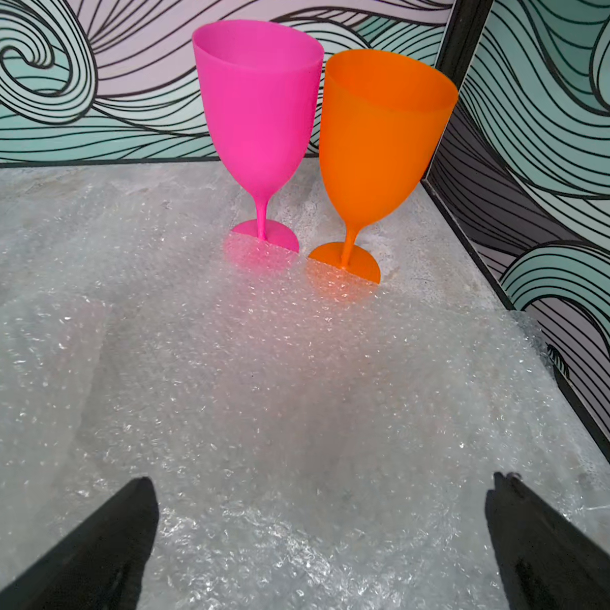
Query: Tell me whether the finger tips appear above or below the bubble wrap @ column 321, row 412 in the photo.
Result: below
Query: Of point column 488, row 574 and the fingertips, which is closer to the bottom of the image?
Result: point column 488, row 574
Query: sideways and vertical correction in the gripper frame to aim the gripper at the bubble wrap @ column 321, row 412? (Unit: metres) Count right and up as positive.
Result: 0.004, -0.094
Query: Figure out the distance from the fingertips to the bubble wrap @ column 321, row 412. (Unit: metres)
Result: 0.162
